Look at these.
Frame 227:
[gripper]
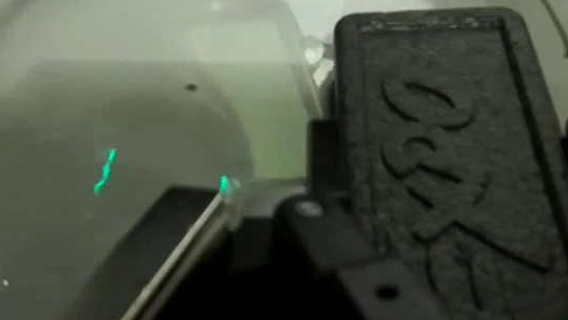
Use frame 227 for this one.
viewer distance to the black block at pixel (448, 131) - 6.4 inches
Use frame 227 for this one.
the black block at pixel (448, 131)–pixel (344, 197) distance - 1.7 inches
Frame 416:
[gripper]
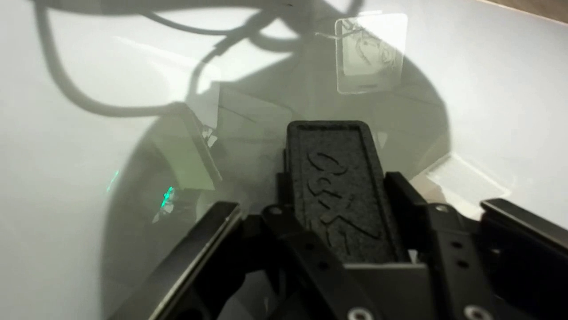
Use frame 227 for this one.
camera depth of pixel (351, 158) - 6.2 inches
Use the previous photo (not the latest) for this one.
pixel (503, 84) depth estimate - 6.8 inches
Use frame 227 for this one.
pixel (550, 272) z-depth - 5.5 inches
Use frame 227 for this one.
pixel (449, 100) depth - 6.7 inches
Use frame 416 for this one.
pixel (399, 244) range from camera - 5.3 inches
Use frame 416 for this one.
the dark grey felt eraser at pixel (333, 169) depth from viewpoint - 6.5 inches
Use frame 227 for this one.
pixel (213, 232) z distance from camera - 4.6 inches
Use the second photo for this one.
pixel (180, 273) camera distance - 3.5 inches
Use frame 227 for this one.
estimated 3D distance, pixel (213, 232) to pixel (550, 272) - 2.6 inches
